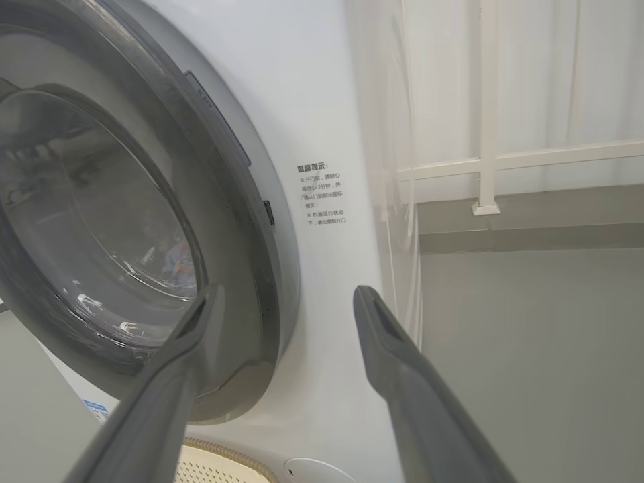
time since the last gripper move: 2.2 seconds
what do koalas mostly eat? eucalyptus leaves
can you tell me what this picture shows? a two-fingered gripper is in front of a white washing machine with a round dark-rimmed door, next to a grey floor and white railings.
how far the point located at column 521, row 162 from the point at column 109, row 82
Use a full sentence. The distance of the point located at column 521, row 162 from the point at column 109, row 82 is about 1126 mm.
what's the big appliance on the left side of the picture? a front-loading washing machine
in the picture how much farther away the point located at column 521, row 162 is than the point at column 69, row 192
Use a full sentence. The camera's distance to the point located at column 521, row 162 is greater than its distance to the point at column 69, row 192 by 662 mm.
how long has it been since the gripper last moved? it's been 2.2 seconds since the gripper last moved.
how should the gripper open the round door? pull gently by its edge, without forcing it
